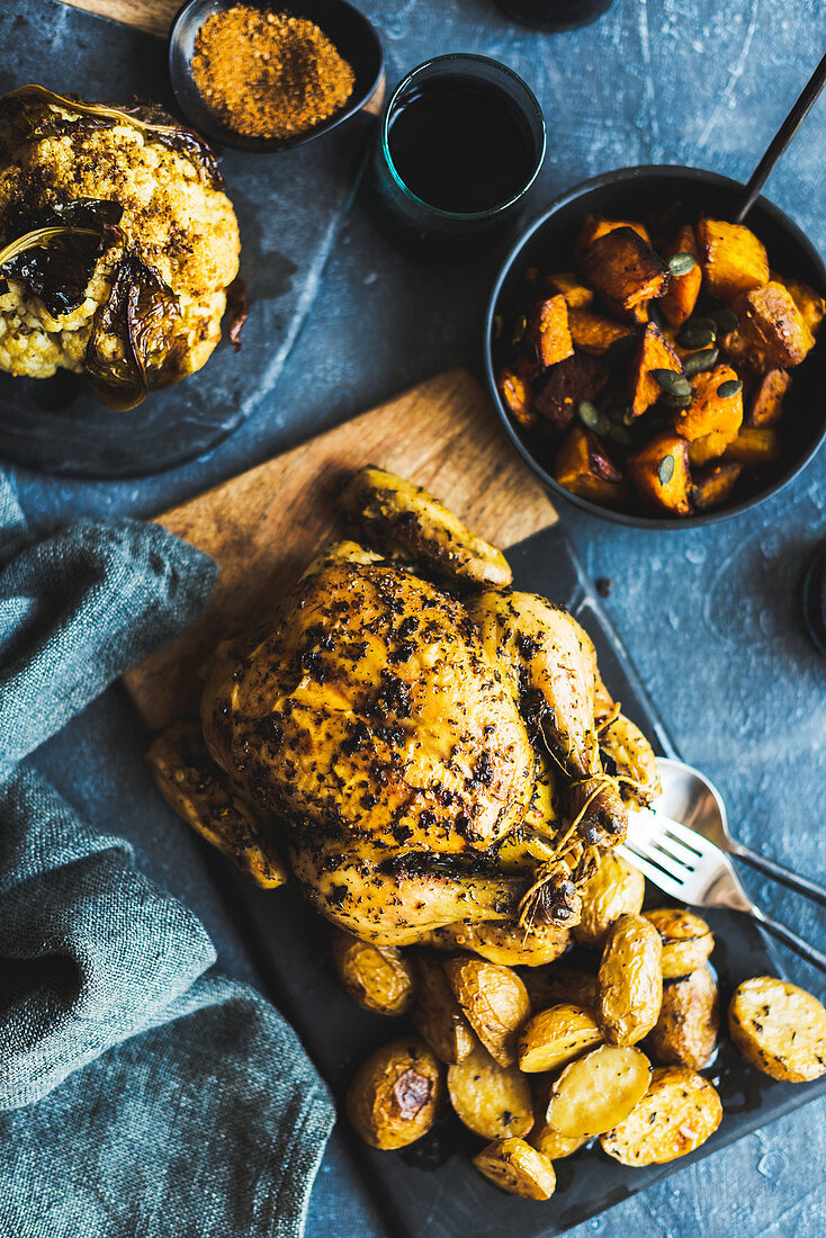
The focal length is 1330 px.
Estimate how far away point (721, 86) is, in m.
0.75
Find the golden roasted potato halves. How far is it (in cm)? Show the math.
Pixel: (629, 980)
Endpoints: (625, 1043), (636, 915)
Size in pixels = sqrt((636 - 625)^2 + (1043 - 915)^2) = 128 px
Real size ≈ 6.2 cm
Depth = focal length * real size / size in pixels = 1330 * 6.2 / 128 = 64.4 cm
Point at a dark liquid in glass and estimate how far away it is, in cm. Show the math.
Pixel: (460, 145)
Endpoints: (394, 111), (529, 178)
Size in pixels = sqrt((529 - 394)^2 + (178 - 111)^2) = 151 px
Real size ≈ 7.7 cm
Depth = focal length * real size / size in pixels = 1330 * 7.7 / 151 = 67.8 cm
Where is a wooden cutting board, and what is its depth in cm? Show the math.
Pixel: (308, 519)
Endpoints: (126, 679), (494, 419)
Size in pixels = sqrt((494 - 126)^2 + (679 - 419)^2) = 451 px
Real size ≈ 23.8 cm
Depth = focal length * real size / size in pixels = 1330 * 23.8 / 451 = 70.2 cm
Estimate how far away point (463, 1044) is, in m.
0.65
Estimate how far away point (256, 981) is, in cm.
70.1
